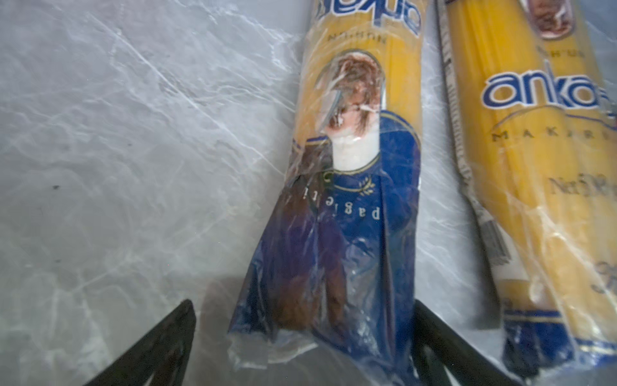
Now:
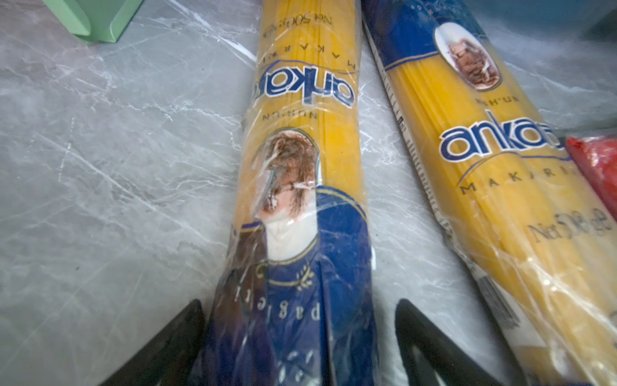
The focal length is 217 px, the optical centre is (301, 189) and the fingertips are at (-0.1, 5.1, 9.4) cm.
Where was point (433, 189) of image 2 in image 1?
[463, 135]
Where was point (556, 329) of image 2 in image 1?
[543, 267]
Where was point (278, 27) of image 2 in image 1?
out of view
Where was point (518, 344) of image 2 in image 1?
[503, 278]
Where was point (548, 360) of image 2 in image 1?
[526, 290]
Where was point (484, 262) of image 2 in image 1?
[493, 208]
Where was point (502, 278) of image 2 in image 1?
[507, 223]
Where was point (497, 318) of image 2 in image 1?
[490, 257]
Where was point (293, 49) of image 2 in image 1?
out of view
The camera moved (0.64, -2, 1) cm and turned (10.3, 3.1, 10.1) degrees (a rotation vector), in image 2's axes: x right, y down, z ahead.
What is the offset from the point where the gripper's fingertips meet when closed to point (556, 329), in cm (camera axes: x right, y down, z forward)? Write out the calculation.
In image 1: (543, 267)
Lens distortion: small
Corrected for the turn = (543, 267) rotated by (-10.3, -3.1, -10.1) degrees = (545, 263)
Parallax in y = 263 - 329 = -66 px
Pixels from centre = 263 - 189 = 74 px
Depth = (focal length * move down - pixels from centre * move ahead) / parallax = (217 * (-2) - 74 * 1) / (-66) = (-434 - 74) / (-66) = -508 / (-66) = 7.7 cm
Right of the camera ~ 9.1 cm
Down from the camera ~ 4.7 cm
From the fingertips = (right, down, depth) - fingertips = (9.1, 4.7, 7.7) - (-0.1, 5.1, 9.4) = (9.2, -0.4, -1.7) cm
Between the fingers? no
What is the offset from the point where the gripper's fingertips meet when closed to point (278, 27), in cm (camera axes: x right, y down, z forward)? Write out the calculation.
In image 1: out of view, so can't triangulate
Estimated depth ~ 13.1 cm
Right of the camera ~ -1.3 cm
Down from the camera ~ -9.1 cm
From the fingertips = (right, down, depth) - fingertips = (-1.3, -9.1, 13.1) - (-0.1, 5.1, 9.4) = (-1.2, -14.2, 3.7) cm
Between the fingers? no
